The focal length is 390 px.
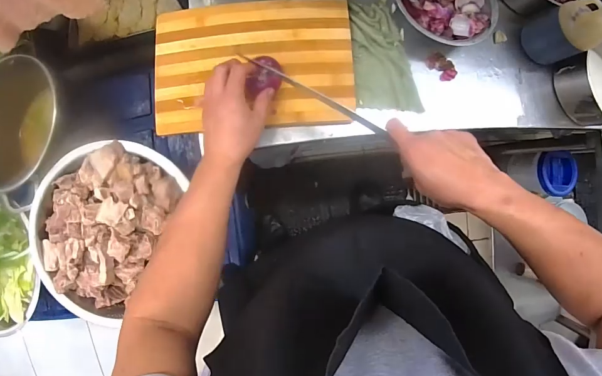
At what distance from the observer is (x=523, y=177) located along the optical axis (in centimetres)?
123.7

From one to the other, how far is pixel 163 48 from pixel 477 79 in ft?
1.697

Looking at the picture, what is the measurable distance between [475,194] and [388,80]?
0.292 metres

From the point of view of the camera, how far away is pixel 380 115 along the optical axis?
586mm

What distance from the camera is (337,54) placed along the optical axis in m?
0.561

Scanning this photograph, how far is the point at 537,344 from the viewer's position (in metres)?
0.218

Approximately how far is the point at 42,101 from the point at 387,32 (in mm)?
751

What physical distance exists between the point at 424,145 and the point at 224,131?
0.233 m

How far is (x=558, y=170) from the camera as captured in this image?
109.4 centimetres

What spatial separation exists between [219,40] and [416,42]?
31.7cm

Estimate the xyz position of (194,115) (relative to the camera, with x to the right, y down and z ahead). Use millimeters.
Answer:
(-159, -111, 555)

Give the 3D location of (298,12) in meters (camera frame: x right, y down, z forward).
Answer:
(-0.007, -0.274, 0.556)

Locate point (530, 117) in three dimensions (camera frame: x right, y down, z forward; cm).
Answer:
(41.8, -14.5, 61.6)

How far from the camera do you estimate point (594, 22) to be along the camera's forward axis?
1.406 ft

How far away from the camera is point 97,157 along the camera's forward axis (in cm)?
60.8

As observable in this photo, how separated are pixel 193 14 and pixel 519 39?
0.576m

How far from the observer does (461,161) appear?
377 millimetres

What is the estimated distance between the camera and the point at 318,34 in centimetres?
55.8
